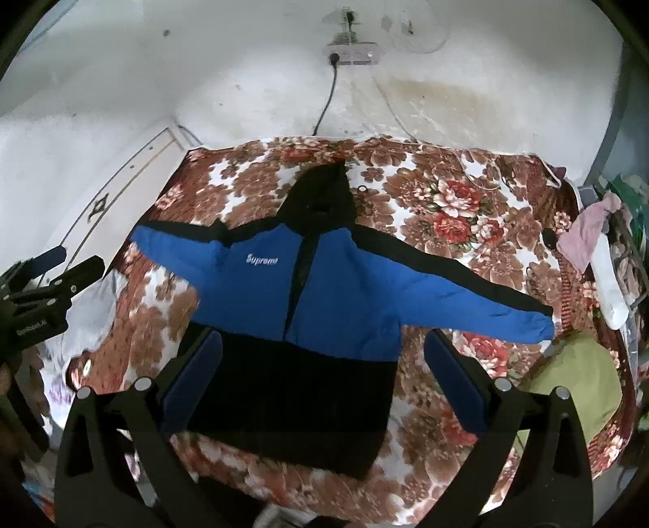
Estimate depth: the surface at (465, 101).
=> 0.684 m
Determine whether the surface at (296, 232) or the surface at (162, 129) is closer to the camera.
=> the surface at (296, 232)
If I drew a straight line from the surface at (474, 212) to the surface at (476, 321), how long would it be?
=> 0.414 m
